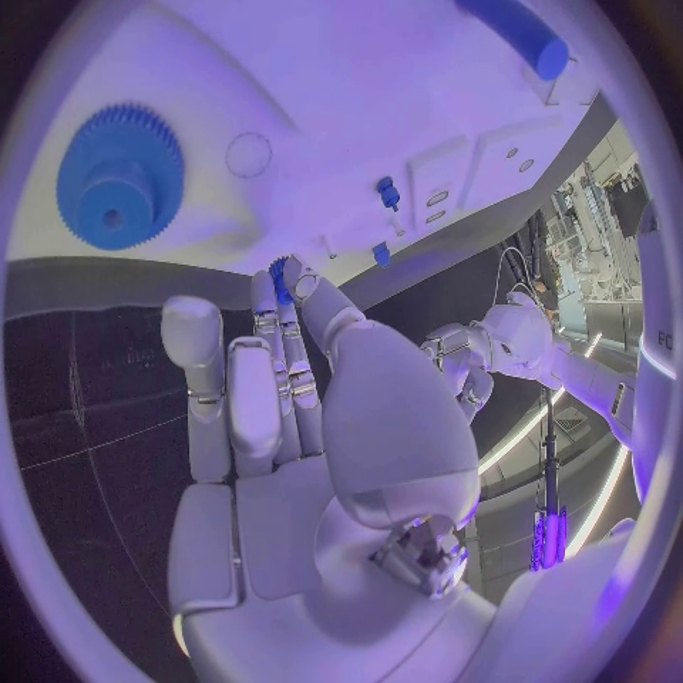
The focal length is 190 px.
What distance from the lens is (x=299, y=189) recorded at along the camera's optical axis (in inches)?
4.28

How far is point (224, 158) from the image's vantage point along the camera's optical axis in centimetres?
6.6

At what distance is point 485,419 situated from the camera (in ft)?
3.24

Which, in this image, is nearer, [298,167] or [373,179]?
[298,167]

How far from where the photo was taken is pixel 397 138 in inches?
3.58

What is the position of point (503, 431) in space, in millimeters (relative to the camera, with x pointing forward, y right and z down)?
(989, 1175, 514)

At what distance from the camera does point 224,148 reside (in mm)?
62

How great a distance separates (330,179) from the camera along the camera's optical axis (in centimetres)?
11.0

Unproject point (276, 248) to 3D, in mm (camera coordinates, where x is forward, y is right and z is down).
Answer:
(158, -52, -66)

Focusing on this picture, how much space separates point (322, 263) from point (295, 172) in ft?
0.44

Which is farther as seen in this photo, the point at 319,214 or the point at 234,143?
the point at 319,214

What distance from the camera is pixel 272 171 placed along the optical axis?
0.09 metres

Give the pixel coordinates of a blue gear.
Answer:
(120, 178)

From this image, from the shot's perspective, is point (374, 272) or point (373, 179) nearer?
point (373, 179)

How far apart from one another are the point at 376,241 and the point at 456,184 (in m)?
0.11

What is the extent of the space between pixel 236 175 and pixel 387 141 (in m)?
0.09

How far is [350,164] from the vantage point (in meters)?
0.10

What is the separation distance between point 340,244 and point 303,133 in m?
0.13
